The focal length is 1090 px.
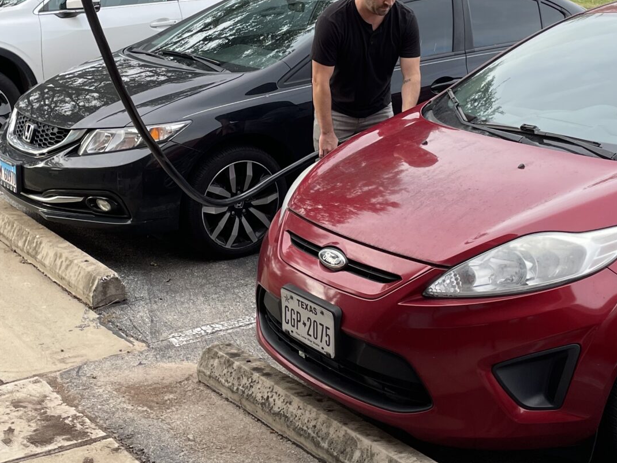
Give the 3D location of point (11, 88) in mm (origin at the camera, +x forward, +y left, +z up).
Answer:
(8469, 2339, 1127)

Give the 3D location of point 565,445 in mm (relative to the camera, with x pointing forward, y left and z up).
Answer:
(3607, -825, -680)

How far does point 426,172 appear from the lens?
4107 millimetres

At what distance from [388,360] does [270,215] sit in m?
2.78

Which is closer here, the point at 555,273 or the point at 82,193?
the point at 555,273

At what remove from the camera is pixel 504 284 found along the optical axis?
348cm

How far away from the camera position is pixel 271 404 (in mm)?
4184

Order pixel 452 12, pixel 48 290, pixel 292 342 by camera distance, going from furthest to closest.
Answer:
pixel 452 12, pixel 48 290, pixel 292 342

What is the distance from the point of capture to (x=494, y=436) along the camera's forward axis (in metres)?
3.55

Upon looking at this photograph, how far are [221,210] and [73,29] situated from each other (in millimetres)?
3713

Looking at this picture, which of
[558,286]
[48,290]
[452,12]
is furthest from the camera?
[452,12]

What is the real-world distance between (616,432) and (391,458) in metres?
0.73

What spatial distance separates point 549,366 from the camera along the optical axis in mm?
3490

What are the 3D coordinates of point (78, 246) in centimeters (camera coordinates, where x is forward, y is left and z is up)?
(652, 137, -9)

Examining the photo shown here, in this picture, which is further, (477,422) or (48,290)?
(48,290)

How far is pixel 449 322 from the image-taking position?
11.4 ft

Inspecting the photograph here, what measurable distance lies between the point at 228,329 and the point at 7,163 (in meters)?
1.92

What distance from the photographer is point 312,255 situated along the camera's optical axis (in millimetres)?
3962

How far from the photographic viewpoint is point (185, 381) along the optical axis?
4.63 metres

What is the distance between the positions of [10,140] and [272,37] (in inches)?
66.3

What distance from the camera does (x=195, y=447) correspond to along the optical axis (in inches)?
160

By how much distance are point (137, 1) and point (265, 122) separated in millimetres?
3661

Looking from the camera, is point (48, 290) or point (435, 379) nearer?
point (435, 379)
